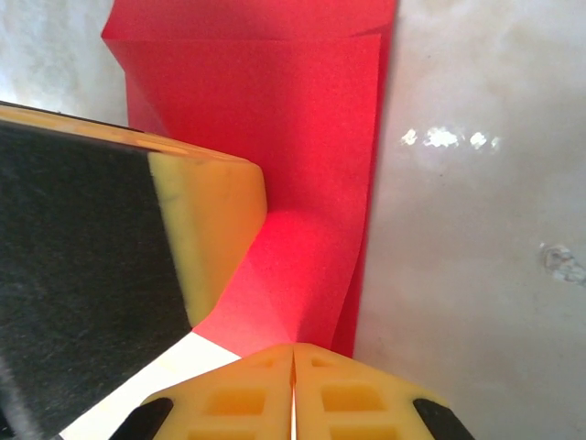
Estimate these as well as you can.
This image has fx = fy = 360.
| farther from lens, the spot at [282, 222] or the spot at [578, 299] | The spot at [282, 222]. |
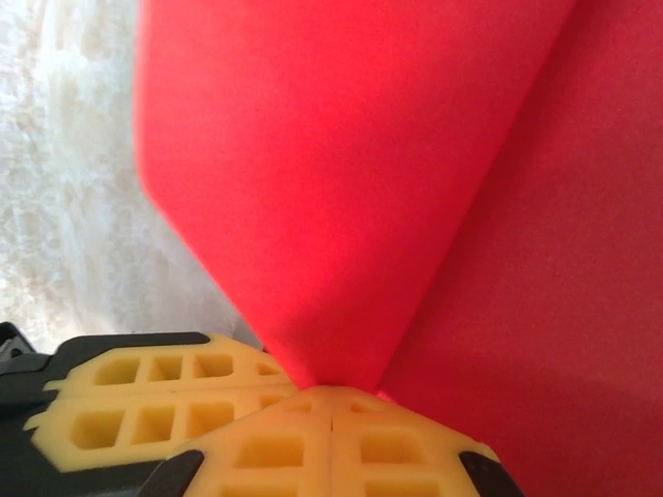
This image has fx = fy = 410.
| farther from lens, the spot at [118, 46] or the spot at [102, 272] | The spot at [102, 272]. |
